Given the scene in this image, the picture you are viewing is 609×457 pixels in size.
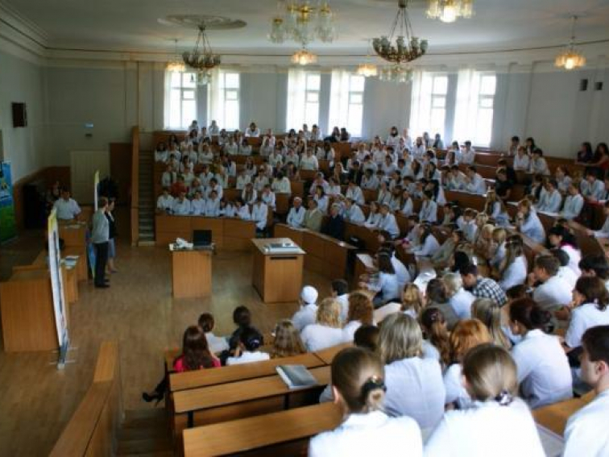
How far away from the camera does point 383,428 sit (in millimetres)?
1992

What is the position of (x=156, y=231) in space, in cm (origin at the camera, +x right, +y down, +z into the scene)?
(-346, 8, 1280)

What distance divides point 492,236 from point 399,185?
15.0 feet

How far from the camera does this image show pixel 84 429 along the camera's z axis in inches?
137

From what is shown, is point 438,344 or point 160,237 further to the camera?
point 160,237

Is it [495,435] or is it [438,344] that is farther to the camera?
[438,344]

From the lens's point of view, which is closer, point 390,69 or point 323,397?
point 323,397

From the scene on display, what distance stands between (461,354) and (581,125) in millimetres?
12105

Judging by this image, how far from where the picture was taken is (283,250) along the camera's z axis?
9.14m

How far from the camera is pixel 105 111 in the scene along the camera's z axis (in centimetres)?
1788

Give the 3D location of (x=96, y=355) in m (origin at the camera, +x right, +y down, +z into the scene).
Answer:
(-2.67, 1.62, 6.99)

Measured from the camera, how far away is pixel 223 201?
12822mm

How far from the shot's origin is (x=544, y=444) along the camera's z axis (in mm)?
2854

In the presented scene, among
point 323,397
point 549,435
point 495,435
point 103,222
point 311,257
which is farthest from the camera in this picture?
point 311,257

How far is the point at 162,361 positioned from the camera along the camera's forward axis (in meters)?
6.92

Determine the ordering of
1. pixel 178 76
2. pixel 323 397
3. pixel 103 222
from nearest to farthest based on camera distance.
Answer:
pixel 323 397 → pixel 103 222 → pixel 178 76

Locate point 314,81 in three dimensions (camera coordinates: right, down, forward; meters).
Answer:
(0.34, -4.96, 18.64)

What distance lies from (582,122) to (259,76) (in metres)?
9.94

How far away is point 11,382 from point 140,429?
2269 millimetres

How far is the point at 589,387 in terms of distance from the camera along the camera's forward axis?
4112 millimetres

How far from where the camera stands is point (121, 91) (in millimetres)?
17925

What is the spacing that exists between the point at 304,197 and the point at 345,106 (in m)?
5.82

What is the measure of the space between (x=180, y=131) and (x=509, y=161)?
1042 cm
